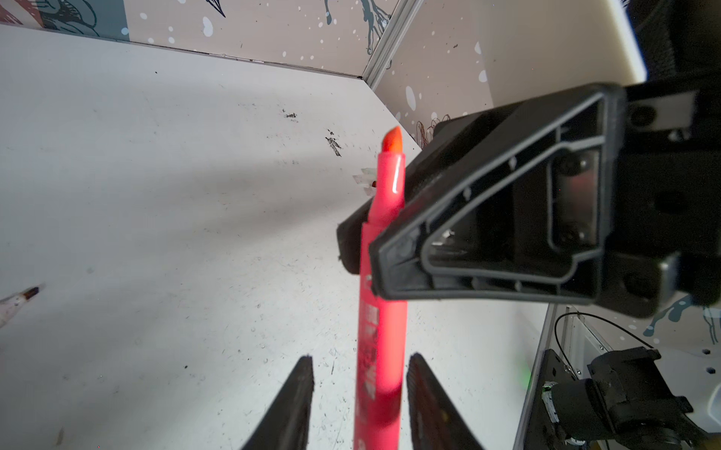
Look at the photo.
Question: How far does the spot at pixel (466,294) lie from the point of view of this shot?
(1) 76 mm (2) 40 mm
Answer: 1

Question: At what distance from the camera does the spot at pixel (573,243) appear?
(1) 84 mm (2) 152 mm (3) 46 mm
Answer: 1

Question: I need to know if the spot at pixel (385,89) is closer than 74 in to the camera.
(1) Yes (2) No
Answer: 1

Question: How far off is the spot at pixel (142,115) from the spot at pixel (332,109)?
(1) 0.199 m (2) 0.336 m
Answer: 2

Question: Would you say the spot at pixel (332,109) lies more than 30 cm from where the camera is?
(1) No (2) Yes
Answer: 2

